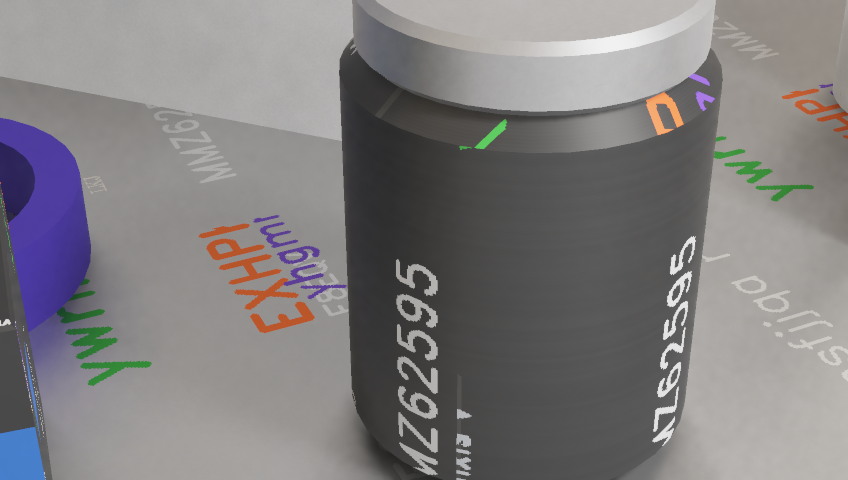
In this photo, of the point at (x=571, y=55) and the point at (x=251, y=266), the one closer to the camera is the point at (x=571, y=55).
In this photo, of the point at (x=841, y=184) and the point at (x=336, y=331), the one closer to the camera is the point at (x=336, y=331).
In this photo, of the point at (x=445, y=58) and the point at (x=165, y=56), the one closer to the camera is the point at (x=445, y=58).
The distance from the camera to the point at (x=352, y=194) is 12 in.
